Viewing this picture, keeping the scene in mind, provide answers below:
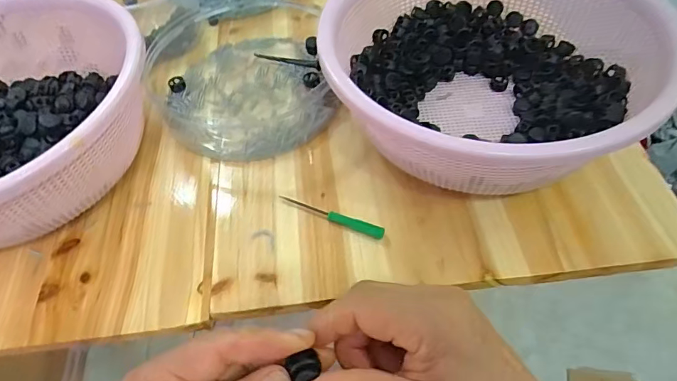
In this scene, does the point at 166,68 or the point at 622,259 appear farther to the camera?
the point at 166,68

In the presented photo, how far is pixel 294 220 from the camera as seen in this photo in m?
0.393

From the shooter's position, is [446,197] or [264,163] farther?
[264,163]

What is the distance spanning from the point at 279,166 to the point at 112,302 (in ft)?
0.587

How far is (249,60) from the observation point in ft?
1.726

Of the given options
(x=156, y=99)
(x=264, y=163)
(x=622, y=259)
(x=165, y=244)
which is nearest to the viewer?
(x=622, y=259)

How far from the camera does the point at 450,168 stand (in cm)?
33.8

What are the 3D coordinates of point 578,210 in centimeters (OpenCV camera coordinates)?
(19.8, 1.7, 38.0)

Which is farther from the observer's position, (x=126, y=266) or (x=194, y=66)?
(x=194, y=66)

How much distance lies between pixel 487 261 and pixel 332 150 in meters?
0.174

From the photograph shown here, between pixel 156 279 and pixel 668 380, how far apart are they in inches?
46.55

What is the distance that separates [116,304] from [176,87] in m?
0.244

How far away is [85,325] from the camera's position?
0.353 m

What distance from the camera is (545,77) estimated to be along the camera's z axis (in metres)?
0.450

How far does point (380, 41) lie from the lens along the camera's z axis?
466 millimetres

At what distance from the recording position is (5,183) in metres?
0.306

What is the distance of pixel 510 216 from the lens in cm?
38.1

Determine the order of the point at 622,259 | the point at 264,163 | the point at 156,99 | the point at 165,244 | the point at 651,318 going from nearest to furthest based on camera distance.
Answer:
the point at 622,259 → the point at 165,244 → the point at 264,163 → the point at 156,99 → the point at 651,318

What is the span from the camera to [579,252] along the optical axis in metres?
0.358

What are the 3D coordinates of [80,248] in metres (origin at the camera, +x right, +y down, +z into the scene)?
(-0.222, 0.050, 0.397)

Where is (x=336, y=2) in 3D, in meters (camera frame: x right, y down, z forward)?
(-0.002, -0.165, 0.404)

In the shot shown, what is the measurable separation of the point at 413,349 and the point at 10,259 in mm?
371

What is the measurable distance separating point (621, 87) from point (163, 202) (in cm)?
41.2
